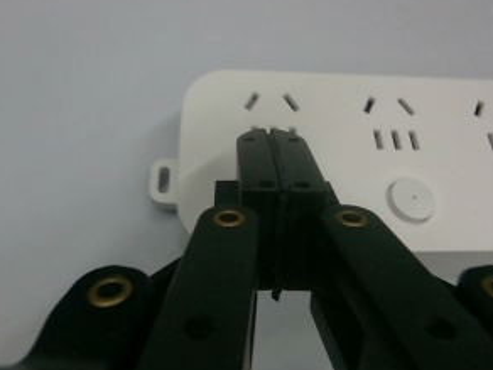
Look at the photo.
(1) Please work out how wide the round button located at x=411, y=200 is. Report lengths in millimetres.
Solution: The real width of the round button located at x=411, y=200 is roughly 15 millimeters.
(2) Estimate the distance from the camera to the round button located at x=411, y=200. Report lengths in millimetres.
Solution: The depth of the round button located at x=411, y=200 is 116 millimeters.
